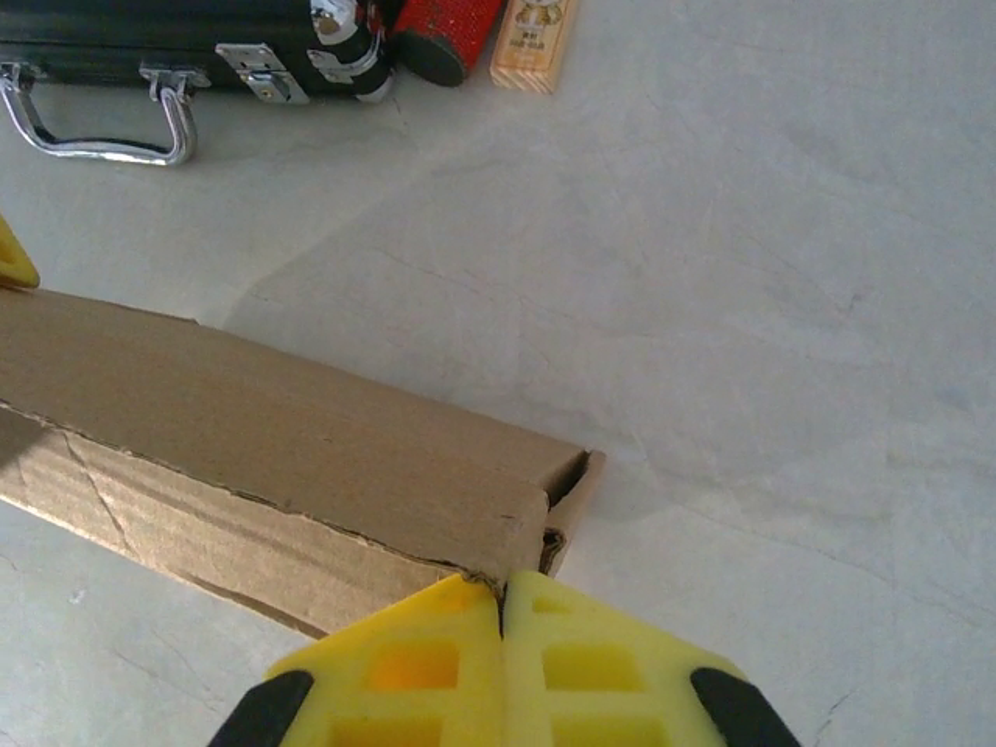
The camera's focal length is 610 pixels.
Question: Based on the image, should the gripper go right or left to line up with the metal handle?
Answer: left

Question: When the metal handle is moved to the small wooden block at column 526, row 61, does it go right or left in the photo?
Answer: right

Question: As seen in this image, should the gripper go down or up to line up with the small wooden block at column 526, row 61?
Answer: up

